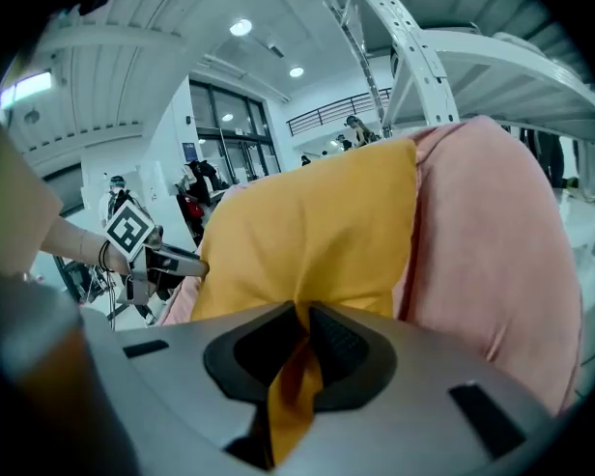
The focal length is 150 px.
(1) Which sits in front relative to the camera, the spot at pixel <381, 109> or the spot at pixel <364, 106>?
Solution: spot at pixel <381, 109>
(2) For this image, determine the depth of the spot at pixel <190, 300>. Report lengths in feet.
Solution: 1.0
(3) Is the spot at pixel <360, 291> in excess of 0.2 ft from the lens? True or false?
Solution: True
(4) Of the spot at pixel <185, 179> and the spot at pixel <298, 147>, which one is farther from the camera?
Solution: spot at pixel <298, 147>
